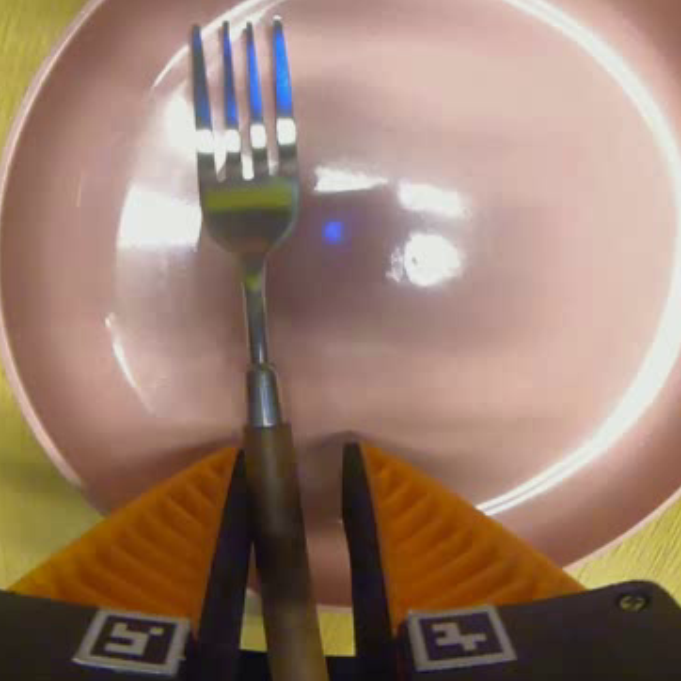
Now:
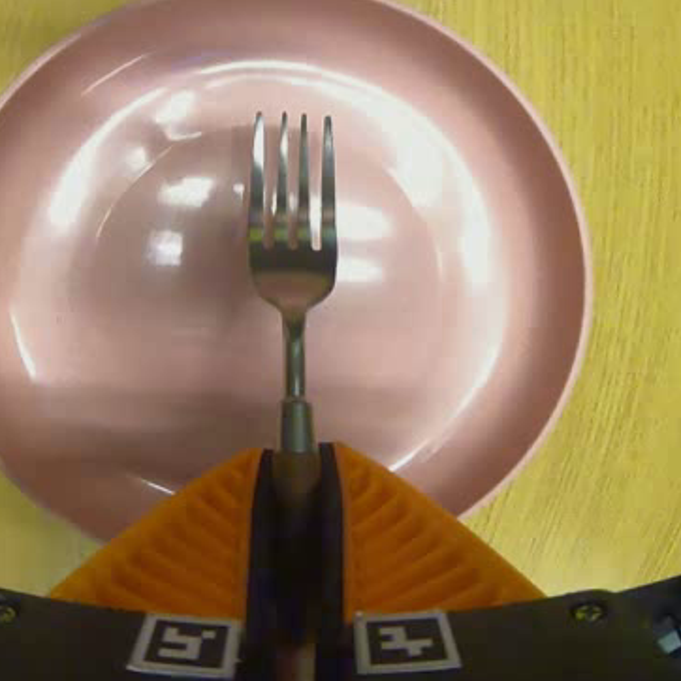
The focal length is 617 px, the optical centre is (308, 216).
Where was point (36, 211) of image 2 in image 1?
[99, 151]
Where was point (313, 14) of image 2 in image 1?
out of view
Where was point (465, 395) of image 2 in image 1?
[621, 382]
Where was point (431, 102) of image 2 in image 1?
[586, 24]
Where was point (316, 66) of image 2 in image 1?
out of view
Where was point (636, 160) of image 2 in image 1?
out of view
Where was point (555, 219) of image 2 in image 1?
out of view
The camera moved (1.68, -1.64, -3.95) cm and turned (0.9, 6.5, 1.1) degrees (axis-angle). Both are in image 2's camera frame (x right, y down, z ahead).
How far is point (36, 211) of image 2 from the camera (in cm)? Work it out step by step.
In image 1: (99, 151)
Lens distortion: too large to triangulate
Depth by eye ≈ 17.2 cm
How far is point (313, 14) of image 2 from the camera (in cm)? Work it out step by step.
In image 1: out of view, so can't triangulate
Depth by eye ≈ 18.4 cm
